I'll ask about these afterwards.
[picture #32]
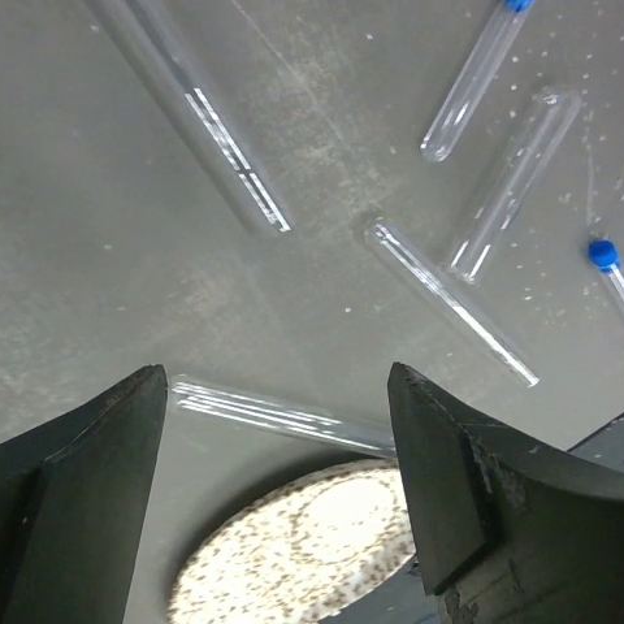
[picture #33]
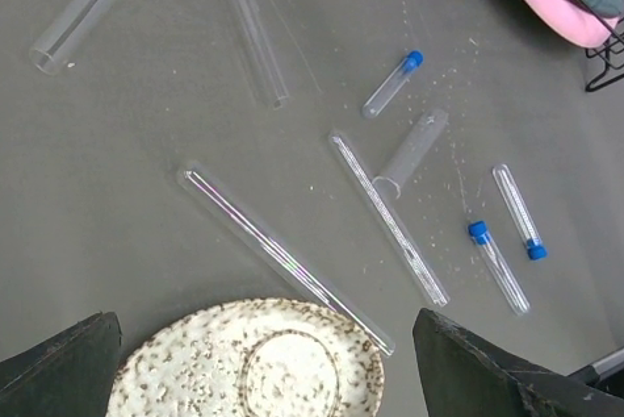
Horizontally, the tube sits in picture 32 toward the right.
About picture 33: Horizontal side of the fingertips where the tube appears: left
